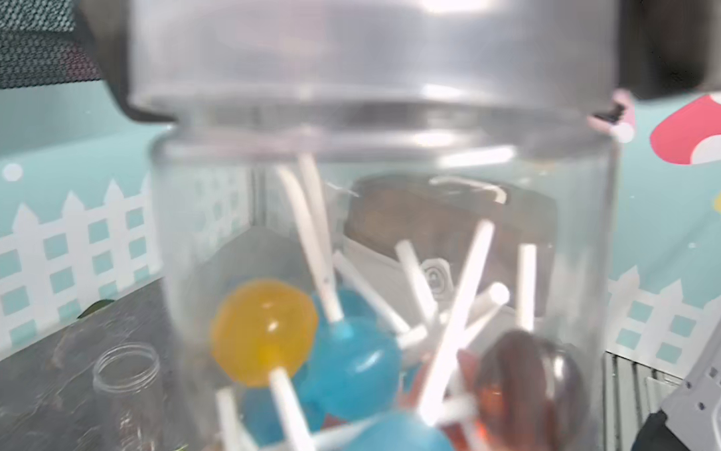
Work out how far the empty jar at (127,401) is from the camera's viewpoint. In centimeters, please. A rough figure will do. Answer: Roughly 43 cm from the viewpoint.
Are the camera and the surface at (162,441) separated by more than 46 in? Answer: no
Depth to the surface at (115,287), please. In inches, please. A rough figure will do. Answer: It's about 30 in away.
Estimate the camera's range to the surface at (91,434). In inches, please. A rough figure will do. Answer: Maybe 19 in.
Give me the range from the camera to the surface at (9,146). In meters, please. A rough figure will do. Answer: That's 0.57 m.
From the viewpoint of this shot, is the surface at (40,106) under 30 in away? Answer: yes
